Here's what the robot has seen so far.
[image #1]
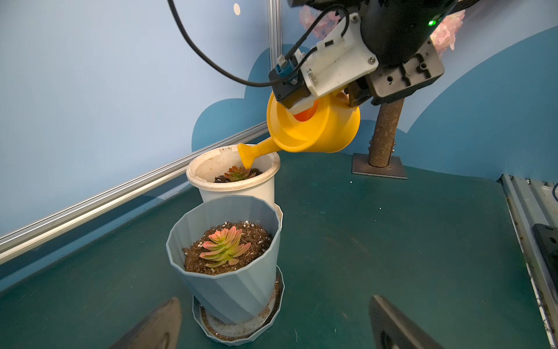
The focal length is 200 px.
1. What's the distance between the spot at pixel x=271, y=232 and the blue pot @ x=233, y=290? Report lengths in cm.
9.4
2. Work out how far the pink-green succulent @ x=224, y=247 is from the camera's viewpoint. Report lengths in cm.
24.5
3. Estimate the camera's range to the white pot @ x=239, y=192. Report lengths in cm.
30.0
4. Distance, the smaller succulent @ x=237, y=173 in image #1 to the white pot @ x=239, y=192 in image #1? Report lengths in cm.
6.5
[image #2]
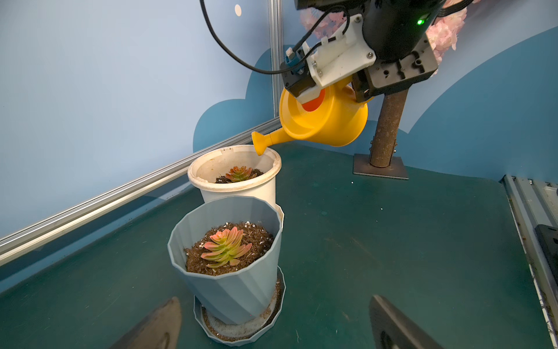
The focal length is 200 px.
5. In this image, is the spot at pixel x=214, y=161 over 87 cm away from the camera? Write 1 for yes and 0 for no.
0
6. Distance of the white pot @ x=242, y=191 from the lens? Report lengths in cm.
29.9
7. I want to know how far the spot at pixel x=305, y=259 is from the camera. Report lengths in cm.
34.8
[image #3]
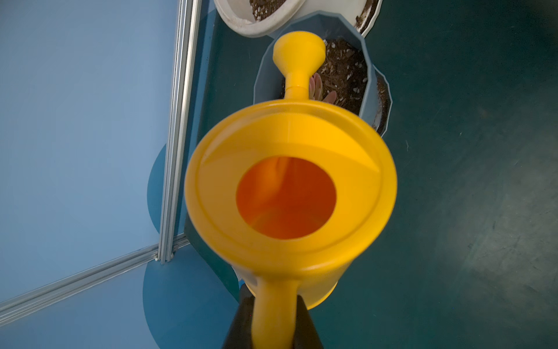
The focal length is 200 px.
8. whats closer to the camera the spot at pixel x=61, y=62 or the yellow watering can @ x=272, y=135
yellow watering can @ x=272, y=135
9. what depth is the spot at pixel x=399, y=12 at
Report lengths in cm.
24.5
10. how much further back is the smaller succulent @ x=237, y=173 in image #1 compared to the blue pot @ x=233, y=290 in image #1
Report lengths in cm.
16.0
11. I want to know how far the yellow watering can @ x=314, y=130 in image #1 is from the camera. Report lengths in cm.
23.5
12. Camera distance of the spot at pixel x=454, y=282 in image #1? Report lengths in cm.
30.4
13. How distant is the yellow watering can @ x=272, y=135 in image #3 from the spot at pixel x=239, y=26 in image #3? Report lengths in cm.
20.4
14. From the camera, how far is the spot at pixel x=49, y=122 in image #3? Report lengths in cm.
33.8
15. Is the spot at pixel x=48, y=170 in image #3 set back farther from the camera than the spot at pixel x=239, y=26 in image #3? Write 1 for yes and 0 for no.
1
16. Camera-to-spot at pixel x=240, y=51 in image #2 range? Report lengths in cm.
59.3
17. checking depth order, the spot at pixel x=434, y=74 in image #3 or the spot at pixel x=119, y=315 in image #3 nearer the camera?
spot at pixel x=434, y=74 in image #3
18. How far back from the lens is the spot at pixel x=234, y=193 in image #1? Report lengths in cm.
30.0
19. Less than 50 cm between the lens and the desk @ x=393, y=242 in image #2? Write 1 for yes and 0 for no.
1
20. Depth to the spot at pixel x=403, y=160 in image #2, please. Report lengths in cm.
63.3
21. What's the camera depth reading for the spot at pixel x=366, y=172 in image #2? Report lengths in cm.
56.8
